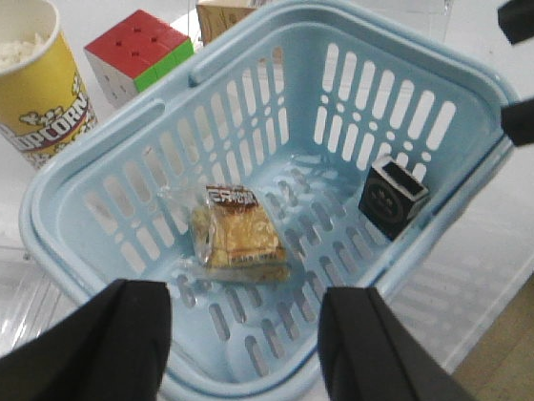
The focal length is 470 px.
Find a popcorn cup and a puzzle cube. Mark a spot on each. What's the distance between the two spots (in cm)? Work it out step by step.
Popcorn cup: pixel (18, 77), depth ≈ 40.7 cm
Puzzle cube: pixel (138, 52), depth ≈ 52.7 cm
Gap across the image ≈ 9.7 cm
Depth gap = 52.7 - 40.7 = 12.0 cm
Distance = √(gap across the image² + depth gap²) = √(9.7² + 12.0²) = 15.4 cm
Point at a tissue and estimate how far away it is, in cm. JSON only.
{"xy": [393, 198], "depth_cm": 42.4}
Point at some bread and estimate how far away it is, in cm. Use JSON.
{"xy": [236, 236], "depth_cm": 41.8}
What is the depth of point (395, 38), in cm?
37.0
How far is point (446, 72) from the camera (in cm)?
35.6
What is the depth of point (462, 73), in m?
0.347
